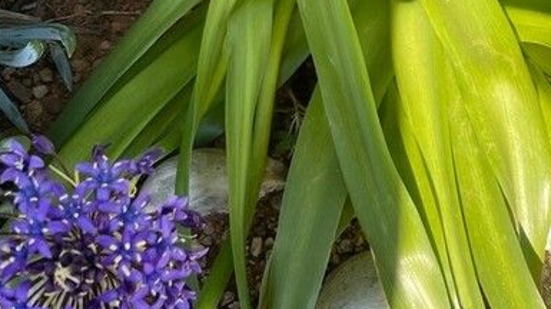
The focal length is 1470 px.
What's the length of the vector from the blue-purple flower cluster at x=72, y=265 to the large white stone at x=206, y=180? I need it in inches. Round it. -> Looks like 9 inches.
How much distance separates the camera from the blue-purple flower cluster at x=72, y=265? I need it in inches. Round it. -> I'd estimate 31 inches.
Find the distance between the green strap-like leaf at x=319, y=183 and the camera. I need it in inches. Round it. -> Looks like 37 inches.
